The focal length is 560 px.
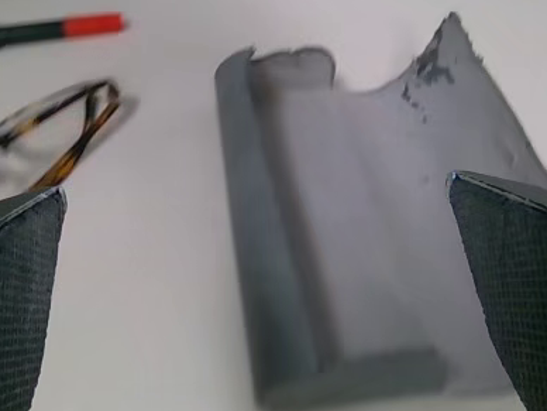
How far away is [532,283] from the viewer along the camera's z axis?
0.08 metres

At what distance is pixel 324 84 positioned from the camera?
276 mm

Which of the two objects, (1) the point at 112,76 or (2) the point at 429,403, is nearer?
(2) the point at 429,403

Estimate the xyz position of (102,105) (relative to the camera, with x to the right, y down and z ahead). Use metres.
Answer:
(-0.084, -0.049, 0.263)

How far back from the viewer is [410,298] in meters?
0.21

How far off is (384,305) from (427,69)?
0.12 meters

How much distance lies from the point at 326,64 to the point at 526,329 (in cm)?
20.2

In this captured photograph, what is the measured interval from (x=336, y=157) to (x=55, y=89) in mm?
144

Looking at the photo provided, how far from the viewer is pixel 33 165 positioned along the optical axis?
0.776 feet

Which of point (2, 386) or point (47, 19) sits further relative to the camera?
point (47, 19)

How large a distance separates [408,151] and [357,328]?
0.307ft

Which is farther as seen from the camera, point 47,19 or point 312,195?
point 47,19

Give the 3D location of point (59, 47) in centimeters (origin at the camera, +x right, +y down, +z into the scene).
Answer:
(-11.8, -8.8, 29.1)

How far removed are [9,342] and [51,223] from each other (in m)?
0.02

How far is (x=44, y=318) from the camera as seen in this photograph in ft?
0.28

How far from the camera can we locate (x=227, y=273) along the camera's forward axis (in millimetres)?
211

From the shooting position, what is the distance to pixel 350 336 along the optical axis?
0.639 feet

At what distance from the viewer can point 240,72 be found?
9.36 inches

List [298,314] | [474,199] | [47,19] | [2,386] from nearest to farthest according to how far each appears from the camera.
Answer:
1. [2,386]
2. [474,199]
3. [298,314]
4. [47,19]

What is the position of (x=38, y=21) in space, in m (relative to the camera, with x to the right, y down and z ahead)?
(-0.131, -0.103, 0.291)

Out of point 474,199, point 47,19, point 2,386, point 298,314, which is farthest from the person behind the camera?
point 47,19

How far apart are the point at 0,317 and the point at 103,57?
24.7 centimetres

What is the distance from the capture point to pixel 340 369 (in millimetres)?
164
